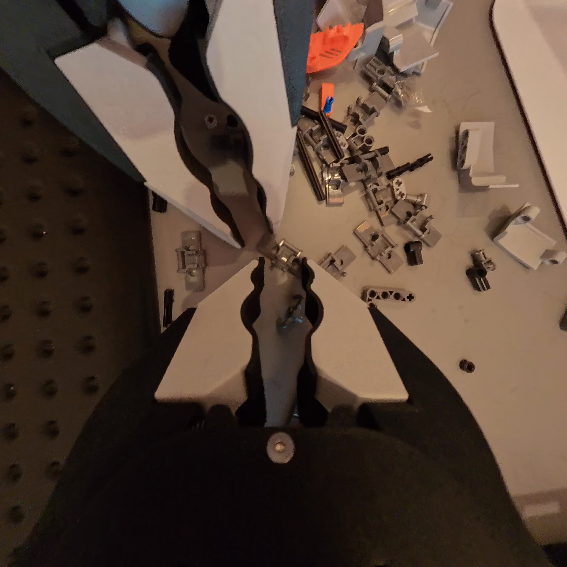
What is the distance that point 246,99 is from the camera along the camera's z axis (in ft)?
0.292

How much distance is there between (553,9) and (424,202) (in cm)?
17.1

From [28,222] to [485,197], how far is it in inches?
11.24

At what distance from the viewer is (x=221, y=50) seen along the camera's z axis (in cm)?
7.7

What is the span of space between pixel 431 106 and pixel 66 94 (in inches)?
8.05

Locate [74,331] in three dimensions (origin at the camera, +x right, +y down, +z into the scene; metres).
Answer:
(-0.116, 0.027, 0.132)

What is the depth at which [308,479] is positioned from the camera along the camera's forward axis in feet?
0.148

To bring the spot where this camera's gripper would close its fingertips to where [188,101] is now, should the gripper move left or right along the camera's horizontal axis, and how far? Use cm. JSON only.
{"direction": "left", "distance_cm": 6.5}

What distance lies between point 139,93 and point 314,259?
0.116 metres

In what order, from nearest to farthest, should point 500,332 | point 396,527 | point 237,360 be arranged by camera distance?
point 396,527 → point 237,360 → point 500,332

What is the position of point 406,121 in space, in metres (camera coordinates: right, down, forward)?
(0.086, -0.113, 0.165)

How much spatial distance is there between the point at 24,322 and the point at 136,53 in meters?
0.146

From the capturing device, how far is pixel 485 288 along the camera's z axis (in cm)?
15.4

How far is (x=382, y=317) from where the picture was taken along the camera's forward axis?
3.53 inches

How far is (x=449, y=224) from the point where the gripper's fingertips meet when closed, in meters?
0.117

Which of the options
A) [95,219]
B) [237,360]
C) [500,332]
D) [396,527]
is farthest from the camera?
[500,332]

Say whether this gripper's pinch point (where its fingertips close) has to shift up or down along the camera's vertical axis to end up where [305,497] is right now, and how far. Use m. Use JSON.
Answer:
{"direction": "down", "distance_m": 0.053}

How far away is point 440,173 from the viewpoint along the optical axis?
0.164 meters

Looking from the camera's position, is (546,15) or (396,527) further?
(546,15)

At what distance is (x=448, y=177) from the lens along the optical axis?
16.4 centimetres

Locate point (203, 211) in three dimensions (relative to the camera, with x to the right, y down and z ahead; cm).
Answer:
(-4.0, -3.6, 11.9)

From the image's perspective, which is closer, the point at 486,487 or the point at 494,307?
the point at 486,487

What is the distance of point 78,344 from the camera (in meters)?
0.132

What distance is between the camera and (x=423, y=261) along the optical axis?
15.5 cm

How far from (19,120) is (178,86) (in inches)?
3.66

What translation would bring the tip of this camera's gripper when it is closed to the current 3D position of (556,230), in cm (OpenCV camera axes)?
(18.7, -2.2, 1.2)

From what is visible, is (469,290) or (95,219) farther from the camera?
(469,290)
